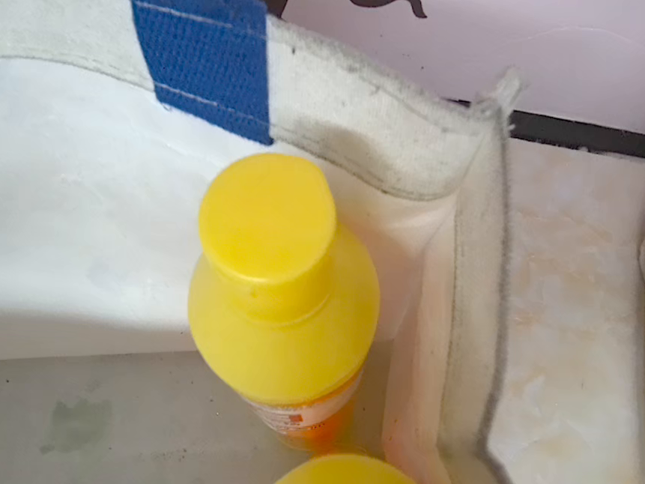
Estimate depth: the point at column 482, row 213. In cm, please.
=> 11.3
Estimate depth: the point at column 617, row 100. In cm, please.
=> 42.3
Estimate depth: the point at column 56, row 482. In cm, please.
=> 30.5
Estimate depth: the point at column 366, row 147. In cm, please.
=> 14.0
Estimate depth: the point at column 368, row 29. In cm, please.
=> 42.4
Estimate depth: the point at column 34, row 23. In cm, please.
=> 16.3
